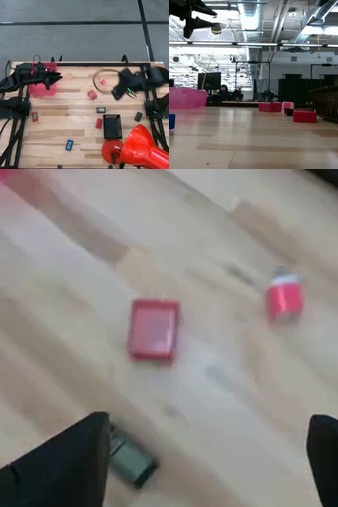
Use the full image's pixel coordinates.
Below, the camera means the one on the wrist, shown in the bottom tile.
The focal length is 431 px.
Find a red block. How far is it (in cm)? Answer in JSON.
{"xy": [152, 328], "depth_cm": 41.5}
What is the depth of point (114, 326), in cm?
45.0
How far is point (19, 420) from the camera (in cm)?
43.2
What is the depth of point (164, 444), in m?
0.417
